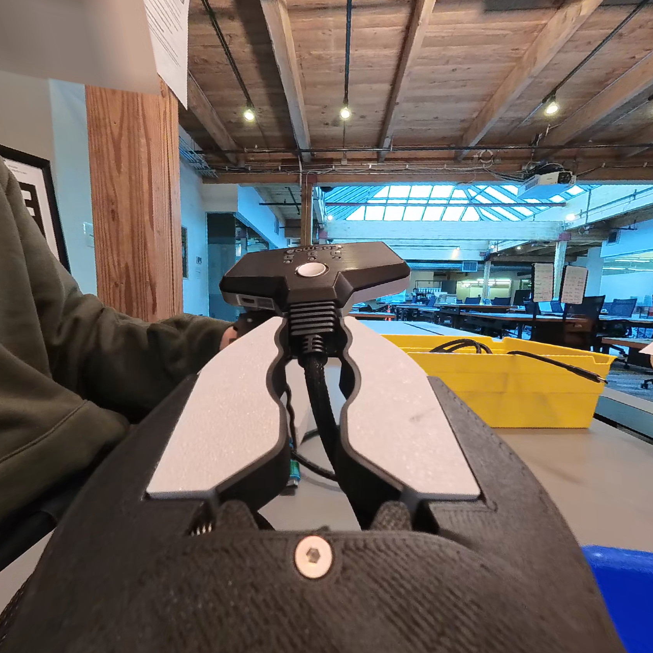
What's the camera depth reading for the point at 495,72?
The scene depth at the point at 495,72 is 3.71 meters.
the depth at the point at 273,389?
The range from the camera to the point at 273,389 is 0.09 meters.
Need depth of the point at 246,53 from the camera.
The point at 246,53 sits 3.36 meters from the camera.
